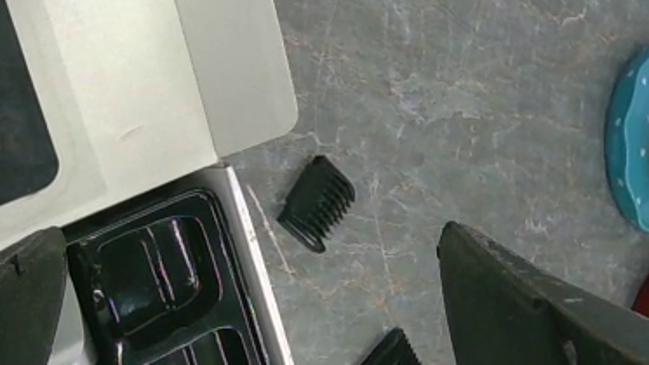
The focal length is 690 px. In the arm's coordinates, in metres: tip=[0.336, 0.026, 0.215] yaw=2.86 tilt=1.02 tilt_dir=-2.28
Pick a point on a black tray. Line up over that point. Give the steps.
Black tray: pixel (157, 275)
Spot straight below the gripper: (48, 205)
Offset right in the picture ≈ 0.054 m
Offset up in the picture ≈ -0.034 m
Picture right, in the arm's axes = (cos(yaw), sin(yaw)) = (cos(2.86), sin(2.86)) = (-0.961, 0.278)
Picture up, in the arm's axes = (-sin(yaw), cos(yaw)) = (-0.278, -0.961)
Move = offset right × picture right + offset up × picture up = 0.054 × (-0.961, 0.278) + (-0.034) × (-0.278, -0.961) = (-0.042, 0.048) m
New position = tip + move = (0.336, 0.026) + (-0.042, 0.048) = (0.294, 0.074) m
Distance to move = √((-0.042)² + 0.048²) = 0.064 m
Lined up before the move (within 0.02 m)? 0.064 ≥ 0.02, so no
